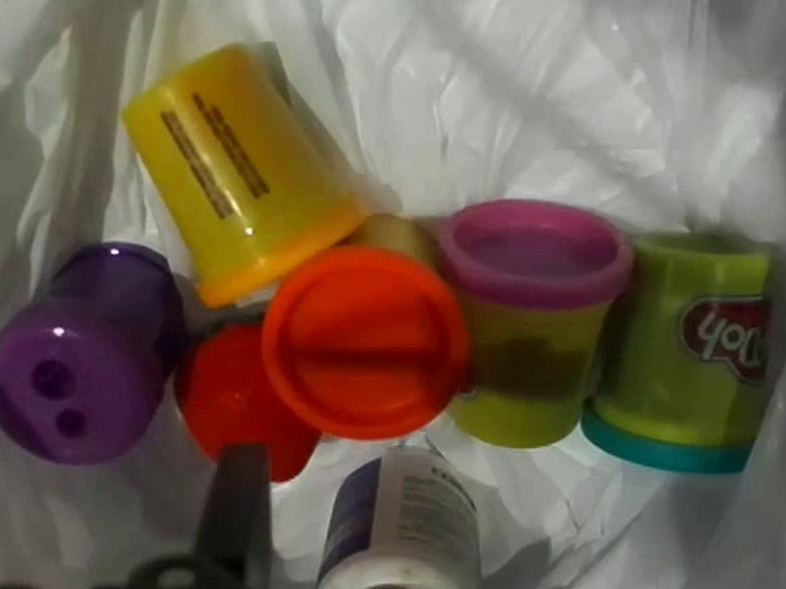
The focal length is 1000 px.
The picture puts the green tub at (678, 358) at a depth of 0.256 m.
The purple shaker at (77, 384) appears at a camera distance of 0.256 m.
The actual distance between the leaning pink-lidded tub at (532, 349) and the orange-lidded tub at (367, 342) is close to 0.042 m.
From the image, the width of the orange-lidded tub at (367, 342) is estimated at 0.051 m.
